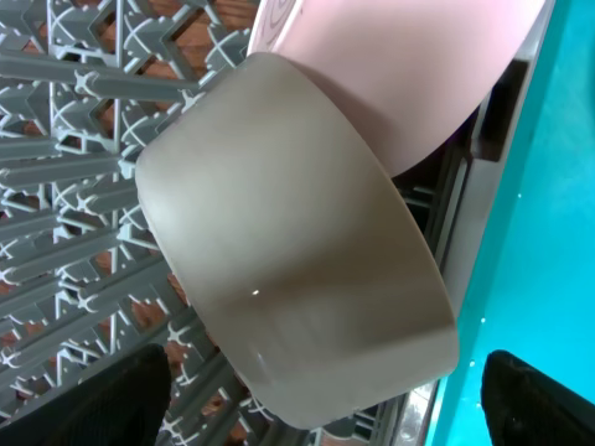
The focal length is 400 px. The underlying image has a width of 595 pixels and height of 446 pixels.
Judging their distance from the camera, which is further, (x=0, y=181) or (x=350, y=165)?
(x=0, y=181)

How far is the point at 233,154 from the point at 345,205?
0.091 feet

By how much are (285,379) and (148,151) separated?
0.223 feet

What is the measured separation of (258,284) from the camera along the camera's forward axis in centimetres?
8.8

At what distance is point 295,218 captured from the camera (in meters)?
0.085

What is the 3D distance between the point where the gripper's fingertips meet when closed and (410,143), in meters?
0.062

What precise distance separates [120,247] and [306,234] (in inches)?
9.34

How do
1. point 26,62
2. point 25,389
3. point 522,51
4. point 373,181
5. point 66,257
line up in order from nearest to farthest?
point 373,181
point 522,51
point 26,62
point 66,257
point 25,389

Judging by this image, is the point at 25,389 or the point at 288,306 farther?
the point at 25,389

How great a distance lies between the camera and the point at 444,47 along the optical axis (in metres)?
0.091

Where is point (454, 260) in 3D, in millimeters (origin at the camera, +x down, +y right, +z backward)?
(12, 51, -128)

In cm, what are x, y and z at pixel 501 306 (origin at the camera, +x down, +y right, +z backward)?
(4.8, 11.7, -22.2)

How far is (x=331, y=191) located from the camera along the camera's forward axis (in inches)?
3.28

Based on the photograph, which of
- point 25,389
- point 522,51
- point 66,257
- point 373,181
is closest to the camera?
point 373,181

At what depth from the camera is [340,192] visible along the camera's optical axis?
83 millimetres

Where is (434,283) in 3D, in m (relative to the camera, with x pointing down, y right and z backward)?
(0.013, 0.029, -0.084)

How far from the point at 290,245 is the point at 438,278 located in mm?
32

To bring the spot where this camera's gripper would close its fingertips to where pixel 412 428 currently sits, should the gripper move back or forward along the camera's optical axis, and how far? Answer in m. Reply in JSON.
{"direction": "forward", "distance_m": 0.054}

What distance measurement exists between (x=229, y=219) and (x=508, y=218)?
176 mm

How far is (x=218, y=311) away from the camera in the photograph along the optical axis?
92 millimetres

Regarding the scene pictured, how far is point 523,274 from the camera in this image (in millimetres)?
214

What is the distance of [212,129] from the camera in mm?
96

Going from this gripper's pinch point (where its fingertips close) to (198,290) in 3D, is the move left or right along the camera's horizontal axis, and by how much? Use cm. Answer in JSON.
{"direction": "left", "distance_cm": 2.8}

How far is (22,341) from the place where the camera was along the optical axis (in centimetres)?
24.3

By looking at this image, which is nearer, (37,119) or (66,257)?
(66,257)

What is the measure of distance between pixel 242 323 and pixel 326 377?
25mm

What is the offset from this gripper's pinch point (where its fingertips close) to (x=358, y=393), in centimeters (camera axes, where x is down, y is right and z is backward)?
(1.0, 1.0, -0.7)
